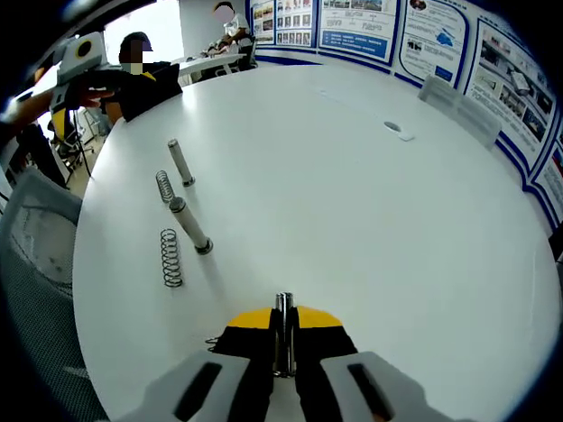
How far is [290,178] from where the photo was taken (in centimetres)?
20.8

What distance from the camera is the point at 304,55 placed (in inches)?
90.59

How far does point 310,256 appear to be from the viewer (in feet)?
0.494

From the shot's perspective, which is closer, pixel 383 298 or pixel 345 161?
pixel 383 298

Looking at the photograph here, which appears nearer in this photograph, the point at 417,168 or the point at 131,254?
the point at 131,254

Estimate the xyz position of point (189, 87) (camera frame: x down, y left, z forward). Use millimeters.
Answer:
(-481, 354, 558)

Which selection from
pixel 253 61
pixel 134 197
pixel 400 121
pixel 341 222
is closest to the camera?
pixel 341 222

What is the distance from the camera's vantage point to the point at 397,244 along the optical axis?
15.5cm

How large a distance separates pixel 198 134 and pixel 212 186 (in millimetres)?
144

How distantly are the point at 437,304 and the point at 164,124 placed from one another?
0.533m

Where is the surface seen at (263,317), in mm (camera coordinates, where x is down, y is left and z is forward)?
(54, 10, 86)

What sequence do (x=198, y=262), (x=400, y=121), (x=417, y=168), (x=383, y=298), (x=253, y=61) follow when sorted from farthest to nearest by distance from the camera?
(x=253, y=61) > (x=400, y=121) > (x=417, y=168) > (x=198, y=262) > (x=383, y=298)

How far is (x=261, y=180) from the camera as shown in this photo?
0.674 ft

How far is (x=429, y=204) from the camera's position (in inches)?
7.40

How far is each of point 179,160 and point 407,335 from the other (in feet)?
0.883

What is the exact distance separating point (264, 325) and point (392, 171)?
239 millimetres

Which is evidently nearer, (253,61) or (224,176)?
(224,176)

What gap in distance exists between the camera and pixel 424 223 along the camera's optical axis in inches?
6.71

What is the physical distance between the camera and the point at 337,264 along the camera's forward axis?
14.5 centimetres

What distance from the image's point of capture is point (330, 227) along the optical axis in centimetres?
16.8

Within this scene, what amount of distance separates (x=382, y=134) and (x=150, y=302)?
0.399 meters

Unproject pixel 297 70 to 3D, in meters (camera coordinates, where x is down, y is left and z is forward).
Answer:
(-0.594, -0.062, 0.643)

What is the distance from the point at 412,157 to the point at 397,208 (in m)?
0.142
